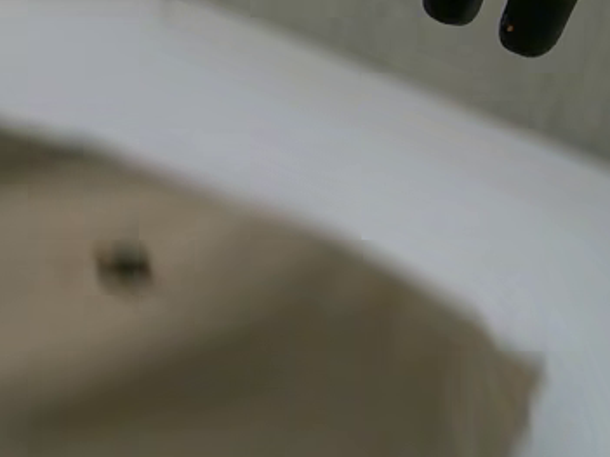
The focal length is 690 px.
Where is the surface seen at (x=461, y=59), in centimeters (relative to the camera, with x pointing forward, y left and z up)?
(73.9, -16.5, 18.0)

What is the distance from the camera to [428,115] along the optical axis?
661 millimetres

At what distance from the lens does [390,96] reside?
680mm

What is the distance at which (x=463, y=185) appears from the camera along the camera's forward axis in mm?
556

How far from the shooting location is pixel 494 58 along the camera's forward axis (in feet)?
2.346

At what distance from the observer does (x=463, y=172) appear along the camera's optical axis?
0.575 meters

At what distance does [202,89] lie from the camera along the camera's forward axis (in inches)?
22.35

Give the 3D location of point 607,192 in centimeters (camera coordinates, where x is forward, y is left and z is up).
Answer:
(62.1, -26.3, 3.2)

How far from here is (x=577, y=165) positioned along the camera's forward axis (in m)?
0.649

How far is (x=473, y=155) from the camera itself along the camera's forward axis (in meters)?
0.611

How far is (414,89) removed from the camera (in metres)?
0.721

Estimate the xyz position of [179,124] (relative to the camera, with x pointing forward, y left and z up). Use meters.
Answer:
(0.519, 0.096, 0.080)
